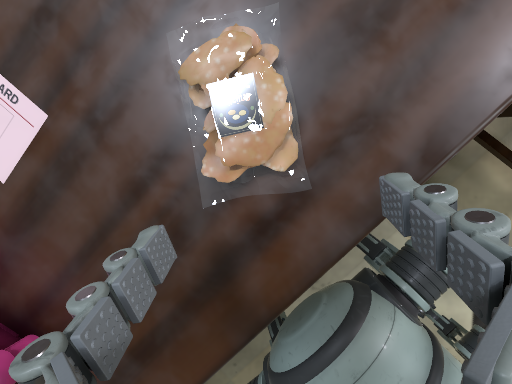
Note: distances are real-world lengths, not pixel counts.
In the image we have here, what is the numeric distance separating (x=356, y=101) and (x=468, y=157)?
0.929m

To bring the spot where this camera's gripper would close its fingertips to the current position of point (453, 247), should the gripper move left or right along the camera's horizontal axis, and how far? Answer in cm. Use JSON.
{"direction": "right", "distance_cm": 5.4}

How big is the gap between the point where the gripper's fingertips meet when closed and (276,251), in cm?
7.9

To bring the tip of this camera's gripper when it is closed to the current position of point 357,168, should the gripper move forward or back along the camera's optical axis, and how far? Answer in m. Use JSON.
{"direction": "forward", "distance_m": 0.058}

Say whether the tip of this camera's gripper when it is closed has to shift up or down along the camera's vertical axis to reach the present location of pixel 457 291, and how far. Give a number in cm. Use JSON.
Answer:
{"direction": "down", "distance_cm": 1.7}

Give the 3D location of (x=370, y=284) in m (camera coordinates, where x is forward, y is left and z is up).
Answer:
(0.440, -0.185, -0.149)

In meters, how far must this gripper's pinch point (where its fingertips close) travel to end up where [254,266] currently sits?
0.088

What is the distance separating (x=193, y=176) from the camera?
22.2 centimetres

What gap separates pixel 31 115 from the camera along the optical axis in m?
0.234

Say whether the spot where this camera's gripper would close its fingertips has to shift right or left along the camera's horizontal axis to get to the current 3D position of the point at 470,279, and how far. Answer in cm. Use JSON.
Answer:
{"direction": "right", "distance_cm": 5.5}

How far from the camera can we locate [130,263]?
121mm

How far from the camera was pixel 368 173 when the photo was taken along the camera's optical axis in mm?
206

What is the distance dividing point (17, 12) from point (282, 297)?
0.322 metres

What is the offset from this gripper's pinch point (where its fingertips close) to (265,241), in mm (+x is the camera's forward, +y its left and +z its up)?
(71, 0, -25)

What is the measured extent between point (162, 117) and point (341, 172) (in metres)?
0.149

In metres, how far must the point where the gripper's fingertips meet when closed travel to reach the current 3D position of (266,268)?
0.088

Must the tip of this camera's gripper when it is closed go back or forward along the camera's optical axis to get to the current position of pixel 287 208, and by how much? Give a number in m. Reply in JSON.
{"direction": "forward", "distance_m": 0.067}

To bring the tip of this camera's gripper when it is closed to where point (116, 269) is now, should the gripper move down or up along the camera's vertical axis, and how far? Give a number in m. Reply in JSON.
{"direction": "down", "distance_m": 0.020}

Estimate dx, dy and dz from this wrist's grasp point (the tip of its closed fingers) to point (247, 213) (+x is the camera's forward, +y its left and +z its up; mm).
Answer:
(71, 15, -3)

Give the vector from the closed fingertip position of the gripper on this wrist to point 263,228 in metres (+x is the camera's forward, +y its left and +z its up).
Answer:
(0.071, 0.002, -0.015)
